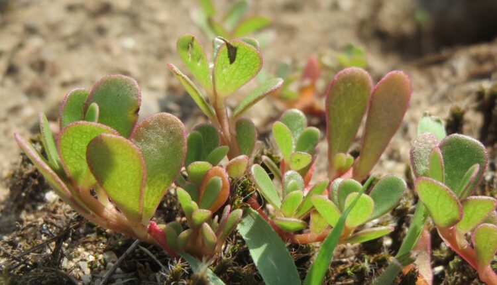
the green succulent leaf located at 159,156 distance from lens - 11 centimeters
